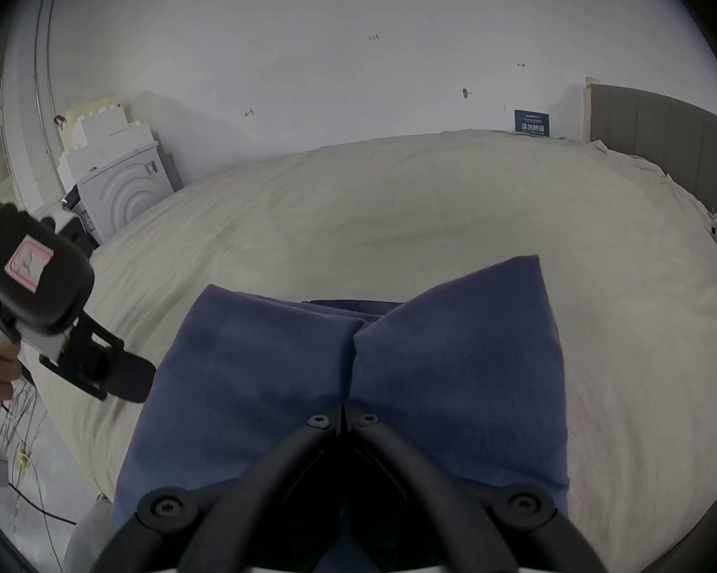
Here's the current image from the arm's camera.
Operator: Estimate the true distance between the spot at [479, 312] and the spot at [159, 161]. Tell me briefly.
Robot: Best guess: 161.7 cm.
Operator: Between the spot at [302, 193] and the spot at [159, 161], how much farther out is the latter? Tell me briefly.
Robot: By about 60.2 cm.
Operator: which is nearer, the spot at [479, 312] or the spot at [196, 145]
Answer in a sentence.
Robot: The spot at [479, 312] sits closer.
Operator: Estimate depth: the spot at [388, 413]. Answer in a sentence.
Robot: That's 10.4 cm.
Operator: Report the depth value at the spot at [201, 128]. Tell me briefly.
Robot: Looks like 99.6 cm.
Operator: Could you work out the distance between the spot at [302, 193] and the spot at [196, 145]? Tell me briefly.
Robot: Just about 122.7 cm.
